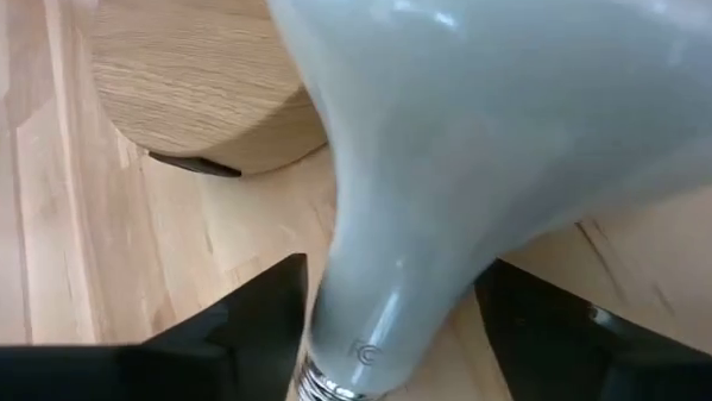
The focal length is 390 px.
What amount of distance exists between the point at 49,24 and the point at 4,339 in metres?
0.187

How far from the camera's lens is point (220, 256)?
158mm

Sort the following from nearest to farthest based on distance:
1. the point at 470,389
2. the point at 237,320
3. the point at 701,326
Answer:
the point at 237,320 < the point at 701,326 < the point at 470,389

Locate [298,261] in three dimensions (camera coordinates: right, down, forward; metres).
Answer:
(-0.015, 0.016, 0.100)

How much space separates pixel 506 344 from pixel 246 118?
0.095 meters

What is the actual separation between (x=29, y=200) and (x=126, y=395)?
0.248 m

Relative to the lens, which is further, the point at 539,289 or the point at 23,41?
the point at 23,41

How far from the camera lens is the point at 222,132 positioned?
0.121 metres

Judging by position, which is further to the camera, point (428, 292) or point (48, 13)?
point (48, 13)

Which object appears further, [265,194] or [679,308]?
[265,194]

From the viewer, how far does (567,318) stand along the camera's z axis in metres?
0.069

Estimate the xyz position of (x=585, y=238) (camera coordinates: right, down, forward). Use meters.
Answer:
(0.064, 0.011, 0.107)

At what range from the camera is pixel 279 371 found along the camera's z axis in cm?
8.0

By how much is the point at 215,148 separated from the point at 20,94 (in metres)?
0.204

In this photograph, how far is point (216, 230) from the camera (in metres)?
0.162

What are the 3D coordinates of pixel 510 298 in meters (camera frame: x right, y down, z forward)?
(0.035, 0.022, 0.087)

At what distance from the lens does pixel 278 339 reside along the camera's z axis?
78 millimetres

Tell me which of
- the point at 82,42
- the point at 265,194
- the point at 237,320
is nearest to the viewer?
the point at 237,320

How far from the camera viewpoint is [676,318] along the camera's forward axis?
0.320 feet

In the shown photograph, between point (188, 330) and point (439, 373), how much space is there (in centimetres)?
8.2

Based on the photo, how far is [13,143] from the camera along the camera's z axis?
23.4cm

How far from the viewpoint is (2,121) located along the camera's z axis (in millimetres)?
242

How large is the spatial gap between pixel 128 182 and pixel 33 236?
3.18 inches
